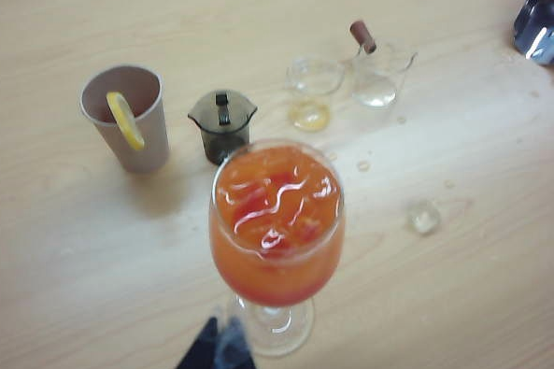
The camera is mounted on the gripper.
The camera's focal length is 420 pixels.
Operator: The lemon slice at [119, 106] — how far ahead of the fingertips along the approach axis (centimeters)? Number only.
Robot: 25.7
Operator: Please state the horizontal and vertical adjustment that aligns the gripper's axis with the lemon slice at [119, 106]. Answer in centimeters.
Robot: 10.9 left, 4.5 down
